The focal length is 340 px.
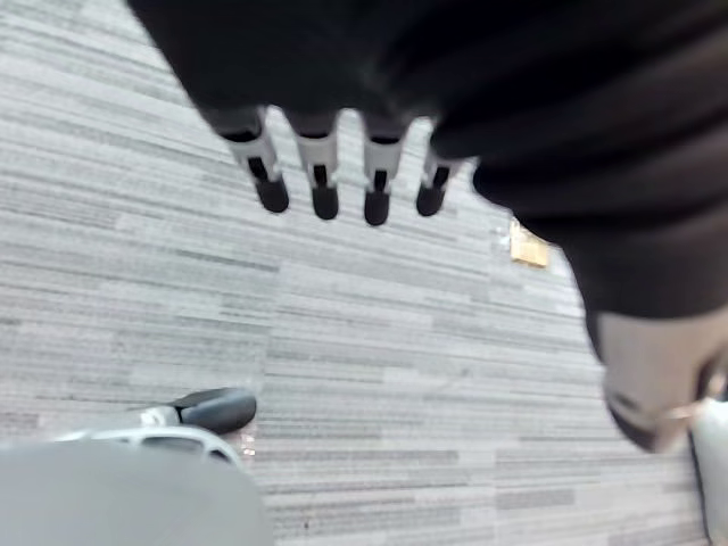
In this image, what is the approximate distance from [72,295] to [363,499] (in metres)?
0.557

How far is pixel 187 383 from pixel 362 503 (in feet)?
1.145

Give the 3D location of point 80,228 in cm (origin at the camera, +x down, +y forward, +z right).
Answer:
(-8.5, 52.9, -44.9)

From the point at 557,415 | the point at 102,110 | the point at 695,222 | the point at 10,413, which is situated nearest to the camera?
the point at 695,222

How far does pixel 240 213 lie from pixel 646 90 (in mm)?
634

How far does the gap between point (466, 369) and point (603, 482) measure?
1.398 ft

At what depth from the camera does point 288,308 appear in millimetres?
611

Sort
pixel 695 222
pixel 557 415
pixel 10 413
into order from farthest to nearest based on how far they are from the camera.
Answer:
pixel 557 415
pixel 10 413
pixel 695 222

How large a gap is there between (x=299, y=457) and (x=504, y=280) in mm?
568

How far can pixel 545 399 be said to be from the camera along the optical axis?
2.508ft

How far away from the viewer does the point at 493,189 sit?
3.41 inches

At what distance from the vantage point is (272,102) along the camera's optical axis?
0.233ft

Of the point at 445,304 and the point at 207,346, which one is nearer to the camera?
the point at 207,346

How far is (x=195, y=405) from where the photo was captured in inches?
20.36

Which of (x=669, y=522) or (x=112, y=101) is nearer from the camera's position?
(x=112, y=101)

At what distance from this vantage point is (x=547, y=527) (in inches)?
27.41

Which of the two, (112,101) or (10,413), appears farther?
(112,101)

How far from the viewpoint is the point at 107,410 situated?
493 millimetres

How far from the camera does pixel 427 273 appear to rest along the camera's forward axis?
73.0cm

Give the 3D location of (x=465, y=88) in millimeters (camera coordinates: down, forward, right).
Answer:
(-36, 64, 17)

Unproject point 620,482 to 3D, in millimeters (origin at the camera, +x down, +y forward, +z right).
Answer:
(459, 789, 570)

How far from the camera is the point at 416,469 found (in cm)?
62.8

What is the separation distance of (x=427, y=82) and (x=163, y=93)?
736 mm
